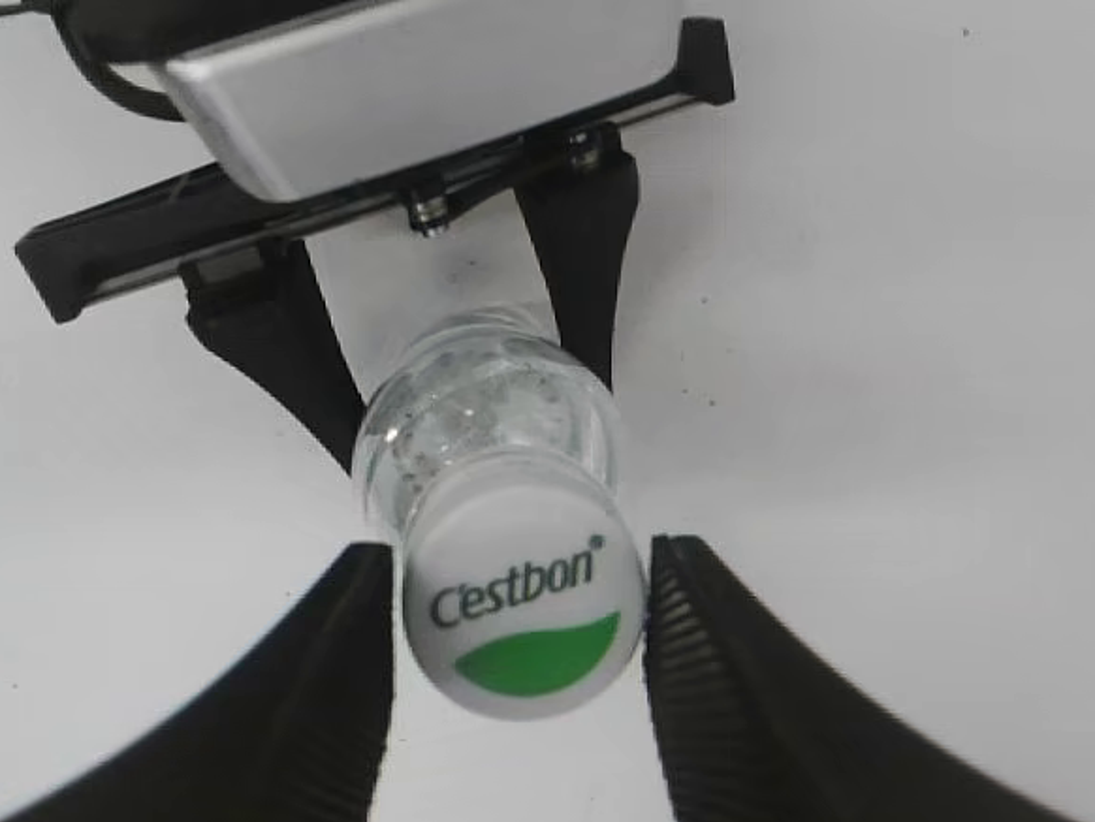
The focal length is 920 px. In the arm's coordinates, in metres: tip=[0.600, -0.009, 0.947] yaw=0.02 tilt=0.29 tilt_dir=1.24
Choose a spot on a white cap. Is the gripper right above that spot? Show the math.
White cap: pixel (522, 617)
Spot straight below the gripper: (526, 610)
Gap right in the image ≈ -0.002 m
Gap up in the image ≈ 0.000 m
Image right, in the arm's axes = (cos(yaw), sin(yaw)) = (cos(0.02), sin(0.02)) = (1.000, 0.020)
Image up, in the arm's axes = (-sin(yaw), cos(yaw)) = (-0.020, 1.000)
Move = gap right × image right + gap up × image up = -0.002 × (1.000, 0.020) + 0.000 × (-0.020, 1.000) = (-0.002, 0.000) m
New position = tip + move = (0.600, -0.009) + (-0.002, 0.000) = (0.598, -0.009) m
Length of the move = √((-0.002)² + 0.000²) = 0.002 m
Lined up (within 0.02 m)? 0.002 < 0.02, so yes
